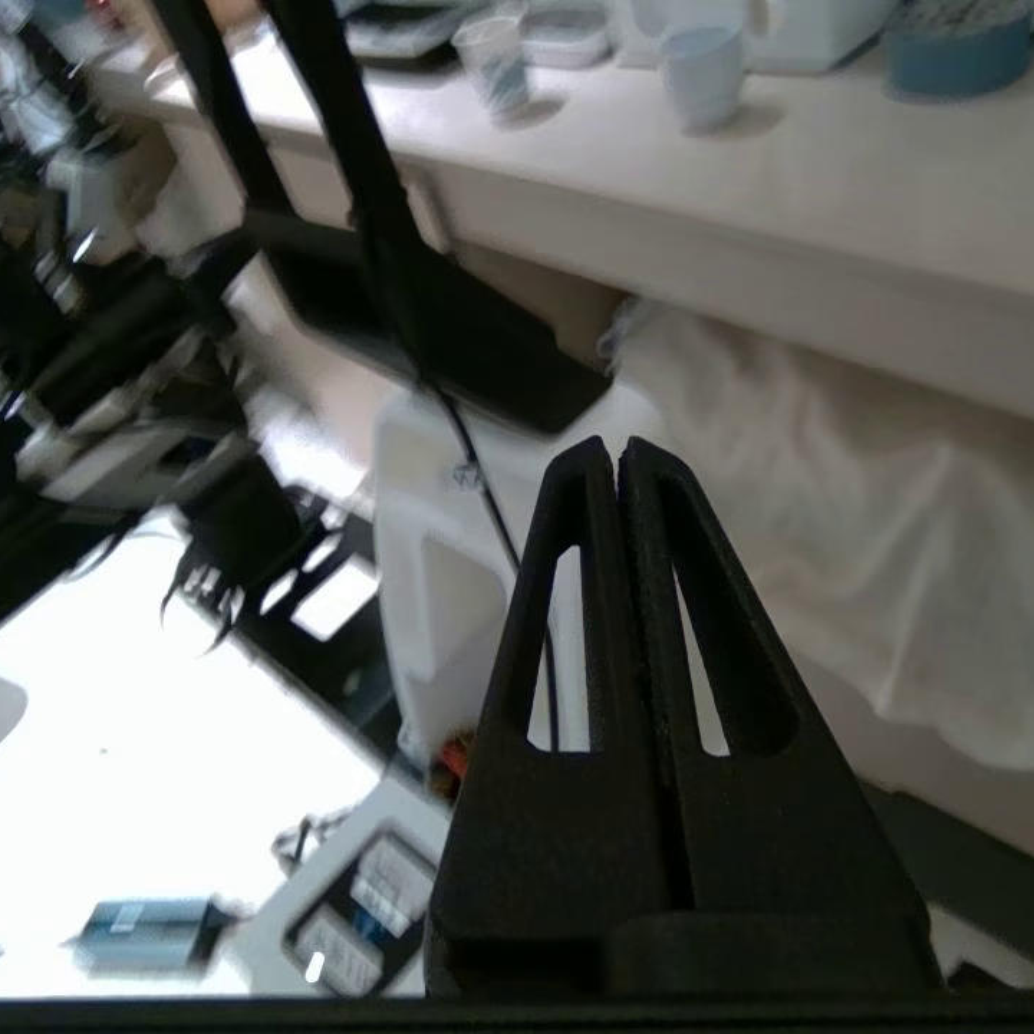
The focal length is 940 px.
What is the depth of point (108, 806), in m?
1.402
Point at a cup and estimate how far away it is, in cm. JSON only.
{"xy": [704, 55], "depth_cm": 82.2}
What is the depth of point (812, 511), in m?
1.043
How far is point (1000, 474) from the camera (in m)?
0.852
